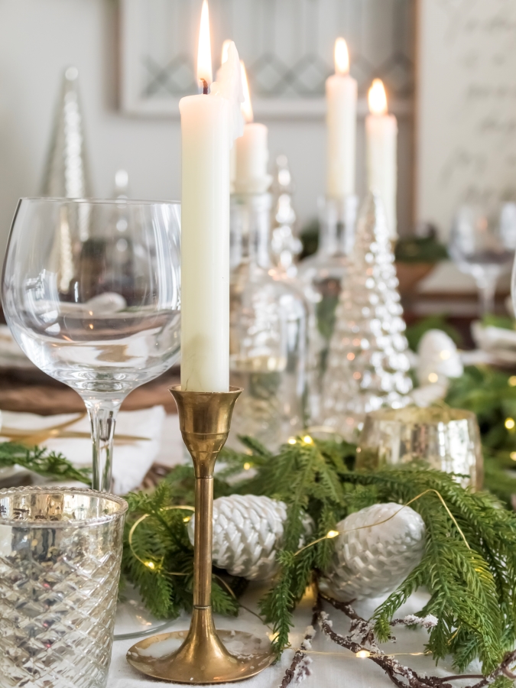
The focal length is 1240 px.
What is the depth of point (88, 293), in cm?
63.8
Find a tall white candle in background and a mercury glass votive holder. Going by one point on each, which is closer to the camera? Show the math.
Tall white candle in background: at (342, 125), depth ≈ 91.8 cm
Mercury glass votive holder: at (423, 441), depth ≈ 68.0 cm
Comparison: 68.0 < 91.8
Answer: mercury glass votive holder
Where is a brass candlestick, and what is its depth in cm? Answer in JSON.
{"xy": [202, 633], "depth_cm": 56.7}
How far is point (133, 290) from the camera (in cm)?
63.5
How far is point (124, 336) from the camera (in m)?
0.628
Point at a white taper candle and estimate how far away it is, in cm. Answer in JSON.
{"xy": [382, 152], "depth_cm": 94.5}
